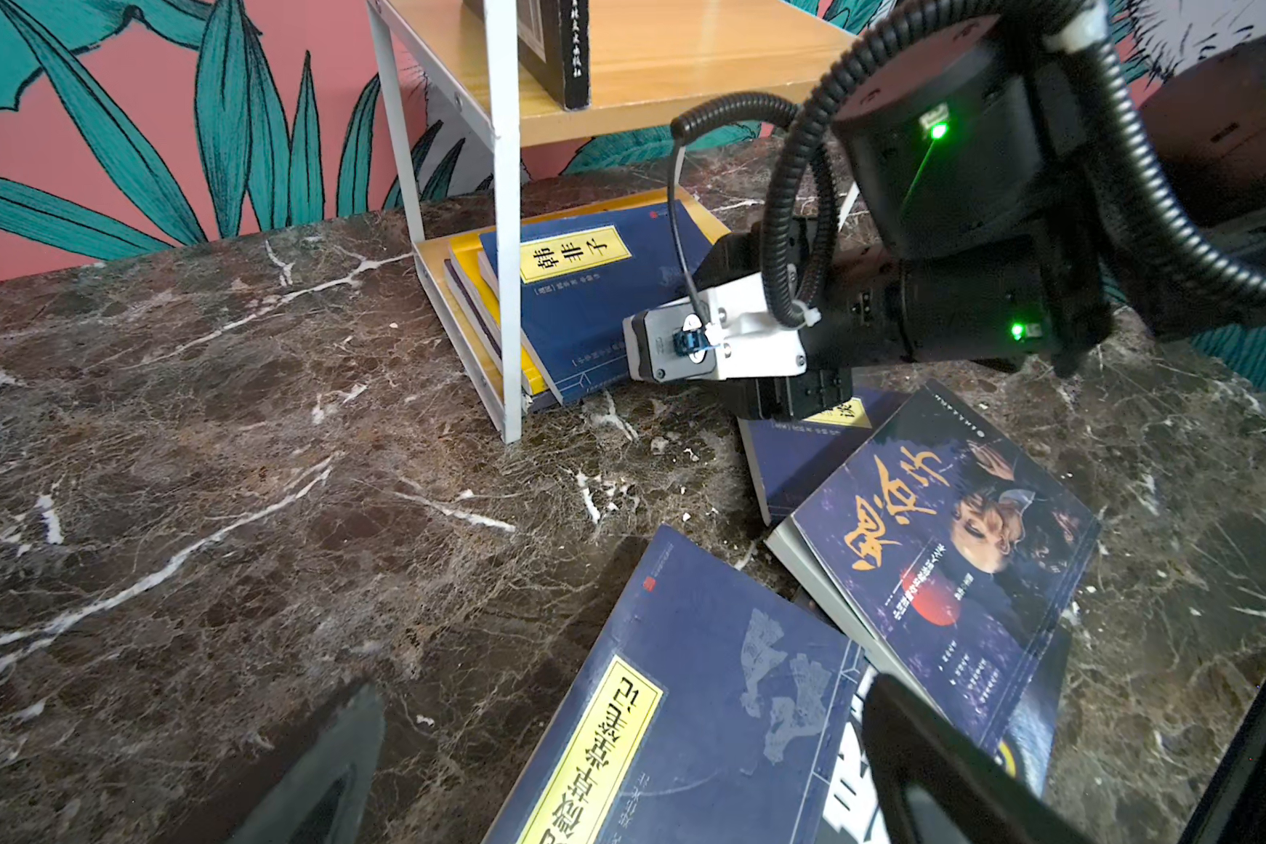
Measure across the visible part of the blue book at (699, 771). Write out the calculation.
True size ≈ 12.9 cm
Edges: (565, 696), (815, 837)
Size in the image = √((815 − 565)² + (837 − 696)²) = 287 px
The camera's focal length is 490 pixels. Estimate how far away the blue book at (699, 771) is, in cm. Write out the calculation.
Depth = focal length × true size ÷ size in the image = 490 × 12.9 ÷ 287 = 22.0 cm
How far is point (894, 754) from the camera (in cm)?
8.4
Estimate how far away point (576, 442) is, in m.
0.369
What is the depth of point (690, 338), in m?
0.228
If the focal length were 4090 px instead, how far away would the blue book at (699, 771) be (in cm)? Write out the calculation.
Depth = focal length × true size ÷ size in the image = 4090 × 12.9 ÷ 287 = 183.8 cm
